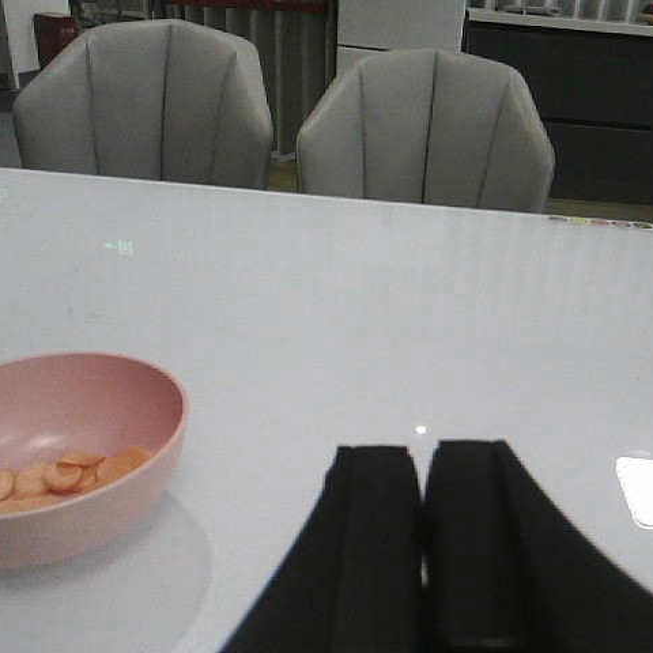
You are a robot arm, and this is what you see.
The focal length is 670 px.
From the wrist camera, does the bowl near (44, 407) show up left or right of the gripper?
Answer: left
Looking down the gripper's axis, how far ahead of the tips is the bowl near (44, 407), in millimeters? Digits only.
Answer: 234
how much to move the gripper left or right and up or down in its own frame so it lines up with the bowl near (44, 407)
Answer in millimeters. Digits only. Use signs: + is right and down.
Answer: -207, 112
